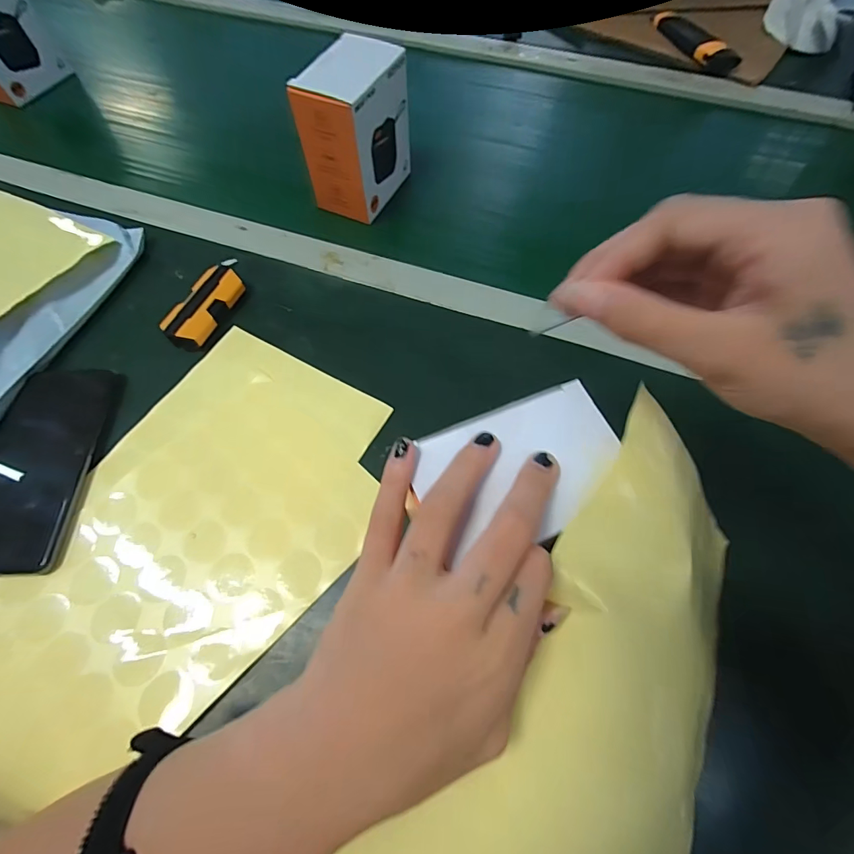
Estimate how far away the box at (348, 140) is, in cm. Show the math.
Opposite edges: (347, 33), (354, 220)
Real size: about 17.9 cm
Size in pixels = sqrt((354 - 347)^2 + (220 - 33)^2) = 187 px
Focal length: about 410 px
Depth = focal length * real size / size in pixels = 410 * 17.9 / 187 = 39.2 cm
